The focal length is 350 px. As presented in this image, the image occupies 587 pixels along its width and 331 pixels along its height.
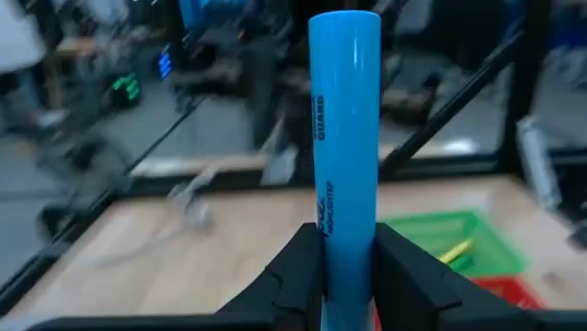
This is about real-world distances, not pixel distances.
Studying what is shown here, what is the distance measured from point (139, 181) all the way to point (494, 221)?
0.618m

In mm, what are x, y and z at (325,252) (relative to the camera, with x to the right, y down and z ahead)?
(9, 23, 93)

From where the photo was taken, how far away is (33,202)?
264.3 centimetres

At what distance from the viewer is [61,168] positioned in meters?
2.342

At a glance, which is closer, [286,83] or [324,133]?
[324,133]

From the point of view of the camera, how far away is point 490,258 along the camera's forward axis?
38.3 centimetres

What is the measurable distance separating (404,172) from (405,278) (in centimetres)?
58.3

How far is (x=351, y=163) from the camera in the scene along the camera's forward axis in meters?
0.084

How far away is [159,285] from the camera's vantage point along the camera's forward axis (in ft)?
1.444

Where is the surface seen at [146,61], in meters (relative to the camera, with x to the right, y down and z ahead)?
(-2.214, -1.566, 5.462)

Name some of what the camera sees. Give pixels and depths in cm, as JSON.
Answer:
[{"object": "light-blue highlighter marker", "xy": [345, 149], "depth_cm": 8.3}]

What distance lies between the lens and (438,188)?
59.5 centimetres

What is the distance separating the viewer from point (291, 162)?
26.64 inches

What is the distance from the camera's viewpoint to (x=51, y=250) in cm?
49.9

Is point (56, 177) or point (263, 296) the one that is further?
point (56, 177)

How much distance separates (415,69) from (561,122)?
11.457 ft

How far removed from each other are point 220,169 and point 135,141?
125.86 inches

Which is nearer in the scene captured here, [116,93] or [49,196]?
[49,196]
